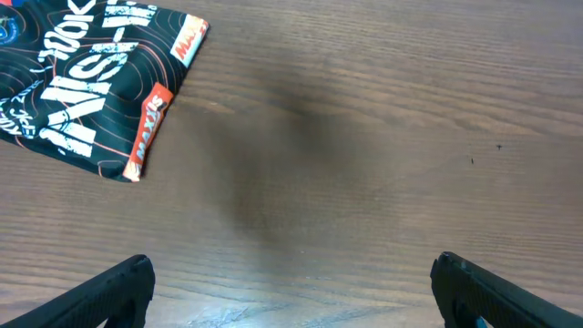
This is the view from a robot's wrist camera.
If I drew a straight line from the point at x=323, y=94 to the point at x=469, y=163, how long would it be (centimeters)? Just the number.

17.3

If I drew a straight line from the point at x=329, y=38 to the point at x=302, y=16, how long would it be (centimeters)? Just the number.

4.3

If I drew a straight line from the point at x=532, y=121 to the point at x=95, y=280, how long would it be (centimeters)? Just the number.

42.2

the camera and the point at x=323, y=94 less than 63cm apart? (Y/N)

Y

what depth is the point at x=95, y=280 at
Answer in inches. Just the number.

2.9

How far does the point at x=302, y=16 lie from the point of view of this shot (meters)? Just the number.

0.351

